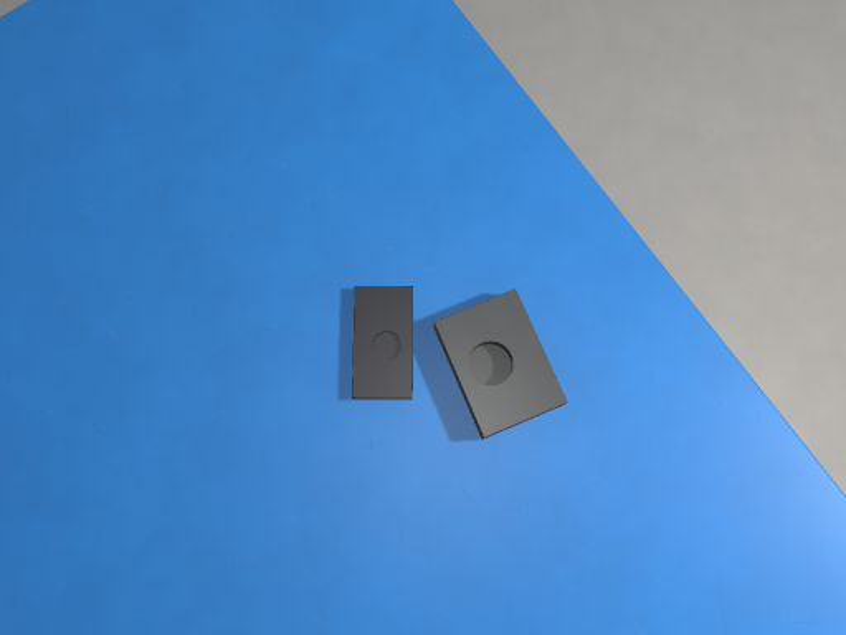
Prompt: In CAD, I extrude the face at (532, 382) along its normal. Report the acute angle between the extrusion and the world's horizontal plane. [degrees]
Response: 90

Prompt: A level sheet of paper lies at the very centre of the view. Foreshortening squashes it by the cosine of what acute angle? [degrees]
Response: 12

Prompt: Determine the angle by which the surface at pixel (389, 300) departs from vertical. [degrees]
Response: 90

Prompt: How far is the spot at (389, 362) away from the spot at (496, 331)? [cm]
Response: 8.6

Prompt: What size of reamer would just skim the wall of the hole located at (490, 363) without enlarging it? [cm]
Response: 3.4

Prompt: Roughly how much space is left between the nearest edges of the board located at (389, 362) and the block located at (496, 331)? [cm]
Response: 1.6

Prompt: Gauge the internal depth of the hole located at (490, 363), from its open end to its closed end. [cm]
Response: 1.3

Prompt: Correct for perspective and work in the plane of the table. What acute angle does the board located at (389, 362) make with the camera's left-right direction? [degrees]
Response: 90

